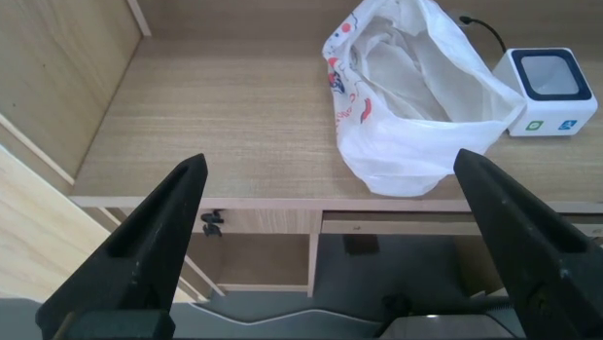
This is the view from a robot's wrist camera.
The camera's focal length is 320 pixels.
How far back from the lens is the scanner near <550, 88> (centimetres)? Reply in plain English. It's roughly 41.2 centimetres from the lens.
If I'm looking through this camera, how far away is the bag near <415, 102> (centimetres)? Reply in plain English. The depth is 45.9 centimetres.
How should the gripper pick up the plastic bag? Pinch it gently by its upper rim and lift slowly, since the thin plastic can slip or tear.
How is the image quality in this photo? Fairly clear, slightly soft
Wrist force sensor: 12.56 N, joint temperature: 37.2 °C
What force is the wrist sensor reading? The wrist force sensor reads 12.56 N.
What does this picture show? A wooden desk with an open white plastic bag and a small white box-shaped device on it, seen between two dark gripper fingers.
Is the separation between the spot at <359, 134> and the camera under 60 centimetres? yes
